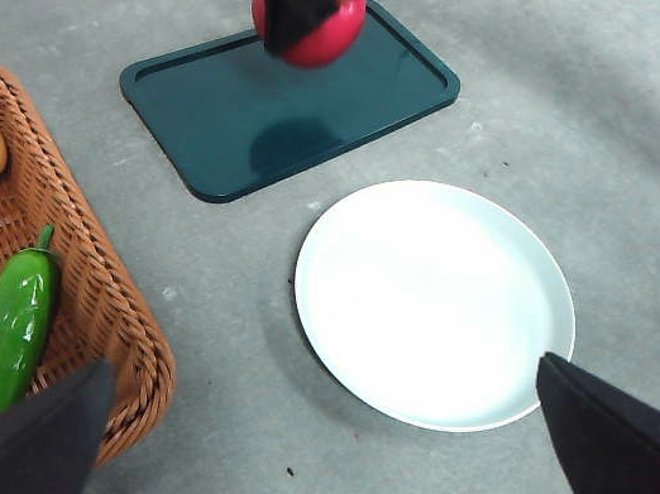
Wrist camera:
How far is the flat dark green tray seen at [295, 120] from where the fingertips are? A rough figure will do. ~37 cm
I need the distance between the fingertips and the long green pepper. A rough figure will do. ~25 cm
